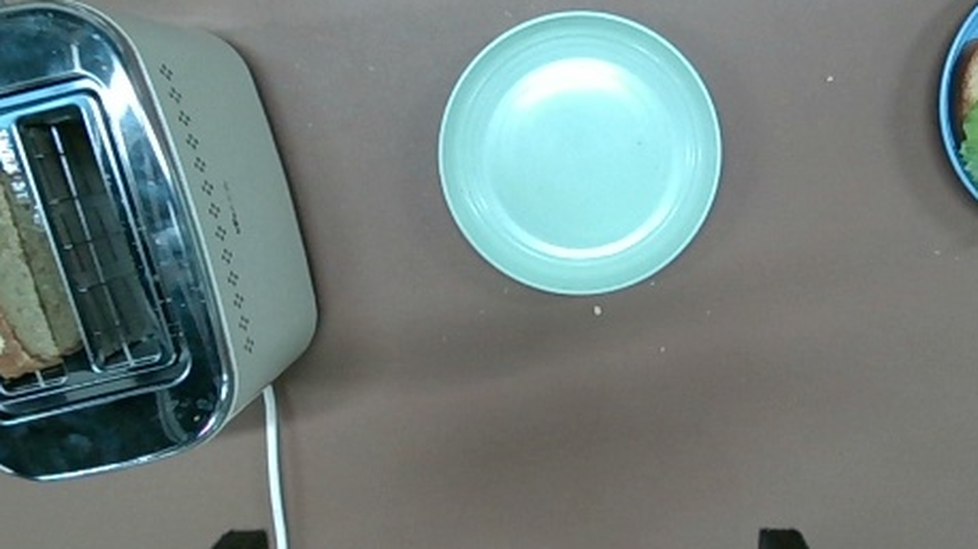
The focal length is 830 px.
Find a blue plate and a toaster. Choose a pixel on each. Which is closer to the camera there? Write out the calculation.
Blue plate: pixel (578, 135), depth ≈ 59.2 cm
Toaster: pixel (124, 124), depth ≈ 41.8 cm
Depths: 41.8 < 59.2
Closer: toaster
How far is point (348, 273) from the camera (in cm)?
61.4
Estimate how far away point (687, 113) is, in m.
0.583
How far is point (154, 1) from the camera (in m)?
0.582
